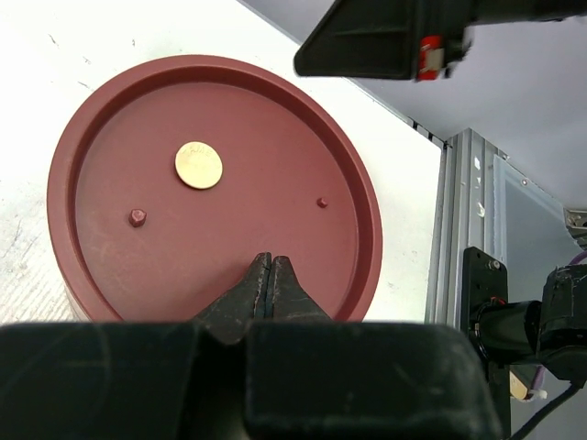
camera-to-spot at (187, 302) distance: 13 centimetres.
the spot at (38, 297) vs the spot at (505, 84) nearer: The spot at (38, 297).
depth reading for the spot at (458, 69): 45 centimetres.
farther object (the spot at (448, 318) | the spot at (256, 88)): The spot at (448, 318).
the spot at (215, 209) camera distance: 15 centimetres.
